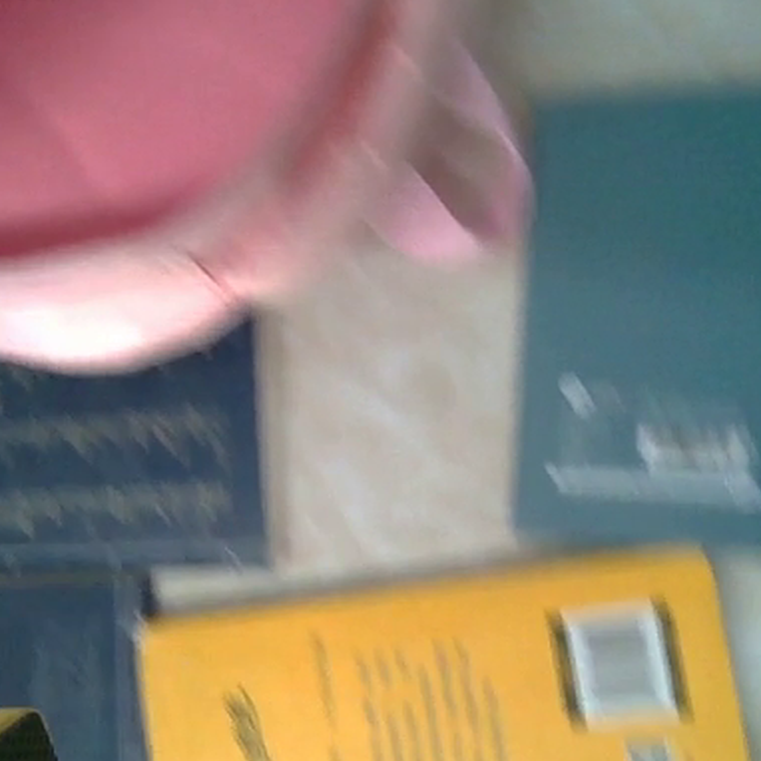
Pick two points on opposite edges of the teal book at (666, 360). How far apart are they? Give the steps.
Actual size: about 15.1 cm
Opposite edges: (658, 541), (680, 91)
Size in pixels = sqrt((680 - 658)^2 + (541 - 91)^2) = 451 px
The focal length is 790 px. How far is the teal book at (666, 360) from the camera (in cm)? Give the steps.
Depth = focal length * actual size / size in pixels = 790 * 15.1 / 451 = 26.5 cm
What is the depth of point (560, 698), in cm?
25.6
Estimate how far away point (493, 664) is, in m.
0.262
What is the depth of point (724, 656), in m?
0.245
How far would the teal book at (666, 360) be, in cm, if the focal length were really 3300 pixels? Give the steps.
Depth = focal length * actual size / size in pixels = 3300 * 15.1 / 451 = 110.5 cm
